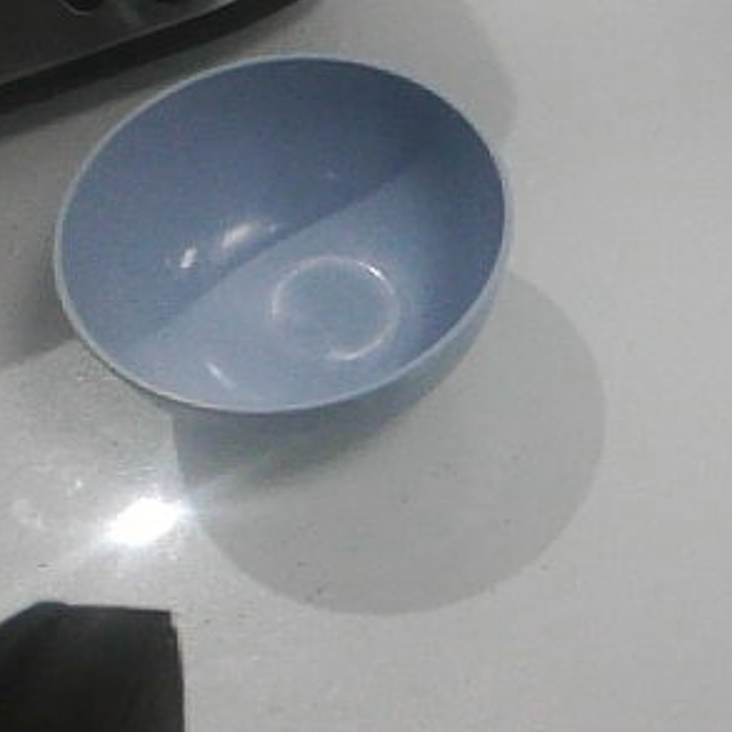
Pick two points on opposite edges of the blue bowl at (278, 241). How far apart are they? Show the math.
True span ~ 13.1 cm
Edge pixels: (56, 236), (503, 236)
Span in pixels = 503 - 56 = 447 px
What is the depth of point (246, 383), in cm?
40.1
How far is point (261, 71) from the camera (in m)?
0.395
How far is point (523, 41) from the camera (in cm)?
48.1
